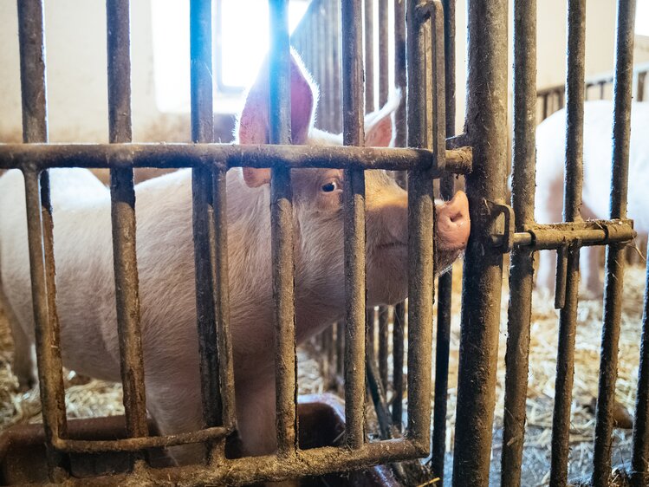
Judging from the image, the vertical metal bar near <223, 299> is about 29.3cm long.
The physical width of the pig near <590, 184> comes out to 38.3cm.
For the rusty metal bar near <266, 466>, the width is 2.8cm.
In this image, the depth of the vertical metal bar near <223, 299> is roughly 75.9cm.
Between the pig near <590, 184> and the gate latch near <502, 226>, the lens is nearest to the gate latch.
